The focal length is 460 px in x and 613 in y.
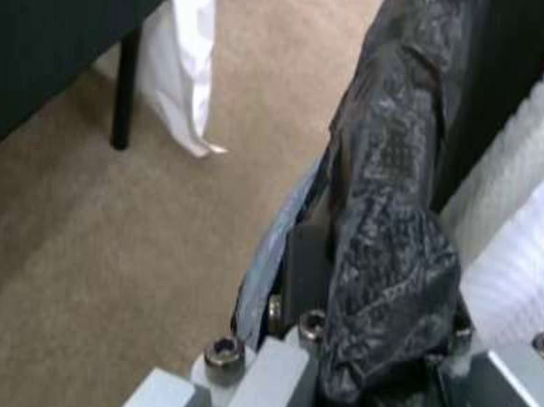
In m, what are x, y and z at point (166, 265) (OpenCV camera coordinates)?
(-0.142, 0.063, 0.642)

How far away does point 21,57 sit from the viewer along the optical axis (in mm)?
400

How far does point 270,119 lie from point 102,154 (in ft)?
1.020

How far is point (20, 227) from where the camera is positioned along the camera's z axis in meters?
0.595

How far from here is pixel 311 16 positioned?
1.137 meters

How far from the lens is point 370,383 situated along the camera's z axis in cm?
8.8

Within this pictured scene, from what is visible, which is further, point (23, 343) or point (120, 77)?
point (120, 77)

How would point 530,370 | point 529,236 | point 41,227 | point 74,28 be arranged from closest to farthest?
1. point 530,370
2. point 529,236
3. point 74,28
4. point 41,227

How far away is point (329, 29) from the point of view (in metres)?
1.138

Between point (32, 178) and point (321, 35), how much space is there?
0.697 meters

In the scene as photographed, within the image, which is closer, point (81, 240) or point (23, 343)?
point (23, 343)

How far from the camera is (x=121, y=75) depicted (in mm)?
648

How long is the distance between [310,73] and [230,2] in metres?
0.212

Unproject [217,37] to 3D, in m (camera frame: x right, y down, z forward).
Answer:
(-0.107, -0.251, 0.948)

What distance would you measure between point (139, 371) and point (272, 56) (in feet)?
1.963

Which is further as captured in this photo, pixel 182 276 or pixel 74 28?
pixel 182 276

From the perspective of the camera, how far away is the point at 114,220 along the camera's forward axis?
2.125 ft

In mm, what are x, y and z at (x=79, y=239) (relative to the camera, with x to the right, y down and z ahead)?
(-245, 35, 614)

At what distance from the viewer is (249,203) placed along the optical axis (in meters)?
0.751

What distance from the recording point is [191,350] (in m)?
0.592

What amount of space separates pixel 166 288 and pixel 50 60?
267 mm

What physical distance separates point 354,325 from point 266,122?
0.789m

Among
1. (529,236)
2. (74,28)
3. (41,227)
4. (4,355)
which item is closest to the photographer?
(529,236)
